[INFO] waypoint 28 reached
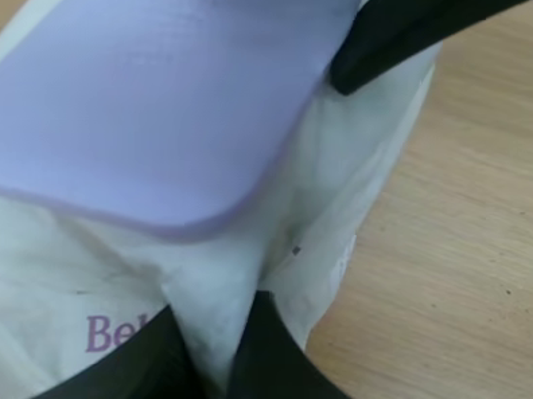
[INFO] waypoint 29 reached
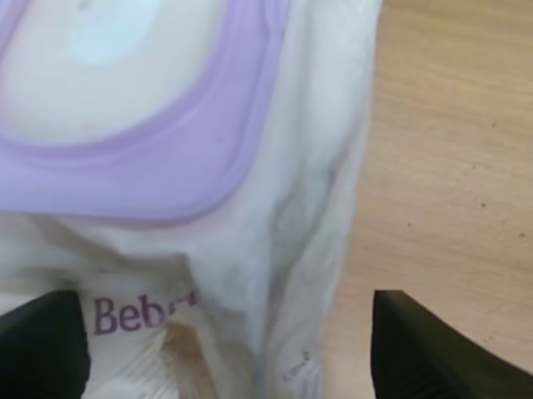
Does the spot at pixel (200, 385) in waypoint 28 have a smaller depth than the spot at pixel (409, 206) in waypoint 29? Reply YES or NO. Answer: YES
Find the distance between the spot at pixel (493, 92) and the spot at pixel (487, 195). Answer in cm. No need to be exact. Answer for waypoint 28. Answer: 5
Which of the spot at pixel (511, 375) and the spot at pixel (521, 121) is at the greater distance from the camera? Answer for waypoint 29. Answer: spot at pixel (521, 121)
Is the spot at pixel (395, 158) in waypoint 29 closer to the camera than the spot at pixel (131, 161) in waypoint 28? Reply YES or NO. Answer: NO
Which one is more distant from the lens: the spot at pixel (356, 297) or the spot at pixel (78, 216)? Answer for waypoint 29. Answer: spot at pixel (356, 297)
